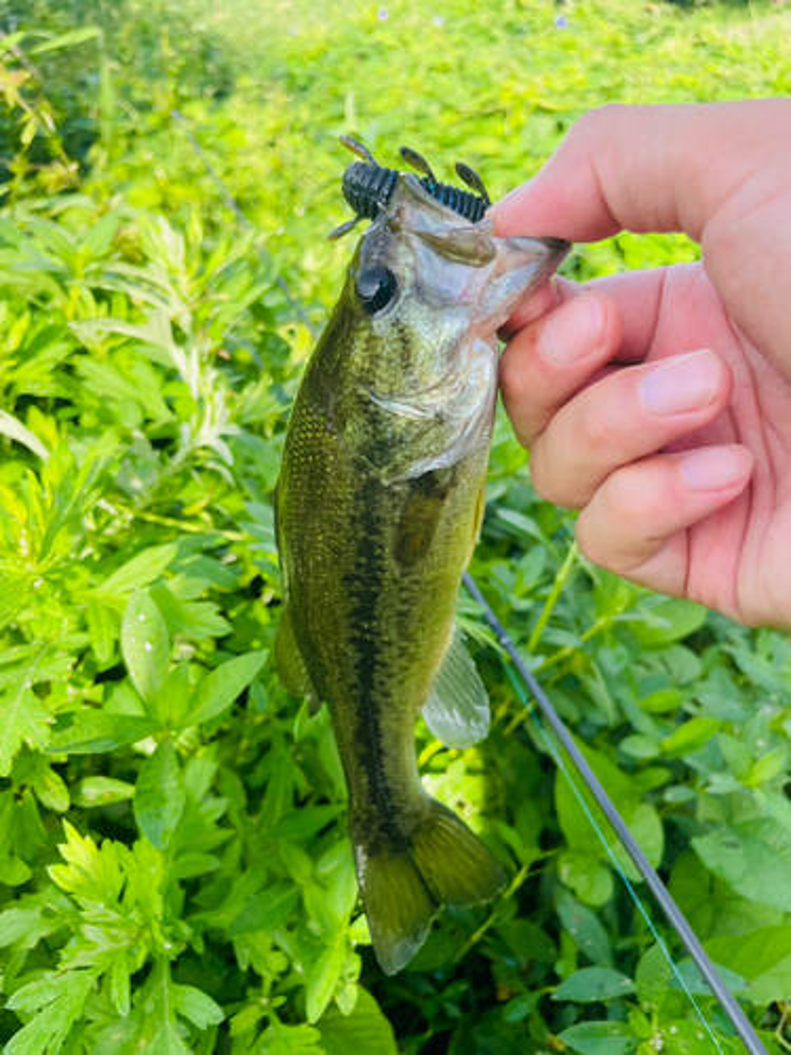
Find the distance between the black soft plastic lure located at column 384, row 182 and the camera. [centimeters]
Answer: 22.3 centimeters.
